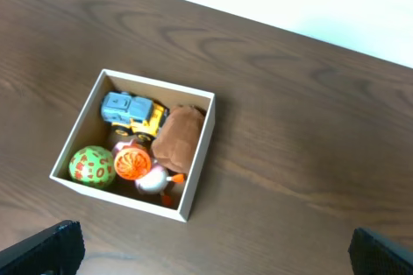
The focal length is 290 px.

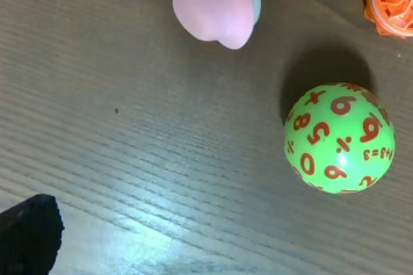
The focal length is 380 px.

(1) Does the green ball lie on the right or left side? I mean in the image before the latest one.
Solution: Left
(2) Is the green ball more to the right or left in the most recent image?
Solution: Right
